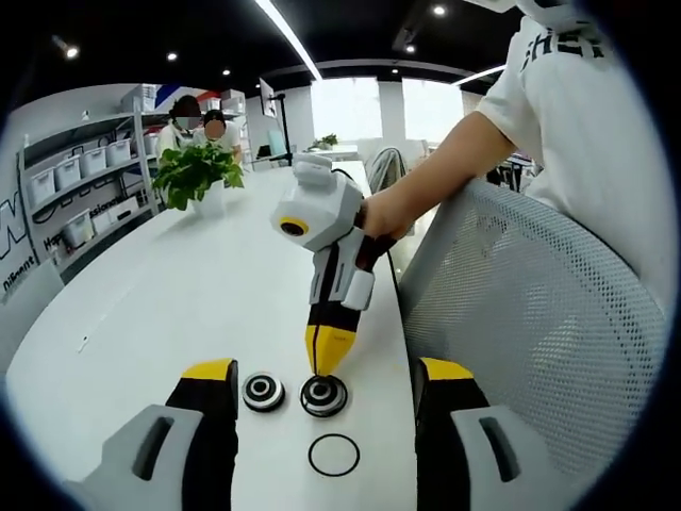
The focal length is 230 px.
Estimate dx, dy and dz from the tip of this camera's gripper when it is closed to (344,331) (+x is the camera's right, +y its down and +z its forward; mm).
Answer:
(3, 1, 62)

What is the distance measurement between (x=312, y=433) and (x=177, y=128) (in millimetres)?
1765

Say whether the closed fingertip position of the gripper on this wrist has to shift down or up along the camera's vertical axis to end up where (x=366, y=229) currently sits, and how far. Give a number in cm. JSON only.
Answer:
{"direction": "up", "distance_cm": 8.7}

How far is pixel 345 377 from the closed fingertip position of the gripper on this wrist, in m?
0.115

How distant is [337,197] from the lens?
189 millimetres

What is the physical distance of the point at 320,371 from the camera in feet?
0.574

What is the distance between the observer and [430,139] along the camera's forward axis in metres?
4.787

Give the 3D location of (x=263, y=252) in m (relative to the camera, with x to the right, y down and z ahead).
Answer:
(-0.154, -0.013, 0.459)

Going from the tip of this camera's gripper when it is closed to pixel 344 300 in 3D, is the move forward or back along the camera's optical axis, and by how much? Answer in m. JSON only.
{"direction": "forward", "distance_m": 0.062}

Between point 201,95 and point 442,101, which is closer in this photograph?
point 201,95

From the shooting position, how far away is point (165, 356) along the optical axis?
0.223m

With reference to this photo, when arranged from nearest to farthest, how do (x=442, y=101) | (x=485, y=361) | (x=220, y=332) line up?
(x=485, y=361) < (x=220, y=332) < (x=442, y=101)

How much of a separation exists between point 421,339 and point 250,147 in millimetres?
5208

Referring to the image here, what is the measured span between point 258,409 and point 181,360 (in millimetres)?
140

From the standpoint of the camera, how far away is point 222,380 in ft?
0.253

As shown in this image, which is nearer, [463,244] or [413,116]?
[463,244]

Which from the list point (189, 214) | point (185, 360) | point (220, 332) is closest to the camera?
point (185, 360)

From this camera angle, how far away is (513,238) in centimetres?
16.6

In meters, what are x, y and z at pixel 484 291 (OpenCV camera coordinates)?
(0.148, 0.032, 0.189)

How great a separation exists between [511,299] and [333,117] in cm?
572.8

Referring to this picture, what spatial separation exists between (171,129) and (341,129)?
4598 millimetres

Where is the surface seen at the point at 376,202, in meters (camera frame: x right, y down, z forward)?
(0.042, -0.059, 0.231)

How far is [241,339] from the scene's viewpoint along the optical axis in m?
0.260

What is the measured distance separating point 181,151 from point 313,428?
0.921m

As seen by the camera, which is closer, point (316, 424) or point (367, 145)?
point (316, 424)

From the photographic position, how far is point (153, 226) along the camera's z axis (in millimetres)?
789

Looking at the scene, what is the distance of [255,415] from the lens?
0.560 feet
